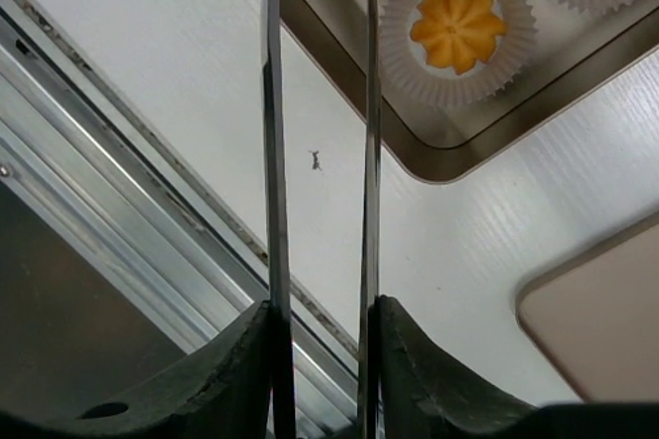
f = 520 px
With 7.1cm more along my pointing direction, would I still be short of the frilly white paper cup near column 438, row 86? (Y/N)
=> Y
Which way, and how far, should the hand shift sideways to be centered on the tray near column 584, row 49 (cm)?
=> right by 12.4cm
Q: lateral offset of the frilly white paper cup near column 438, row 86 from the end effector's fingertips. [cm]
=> right by 5.2cm
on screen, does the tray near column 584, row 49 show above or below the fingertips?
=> above
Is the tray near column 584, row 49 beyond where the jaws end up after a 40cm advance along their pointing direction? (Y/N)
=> N
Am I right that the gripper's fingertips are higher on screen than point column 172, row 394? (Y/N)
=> Y
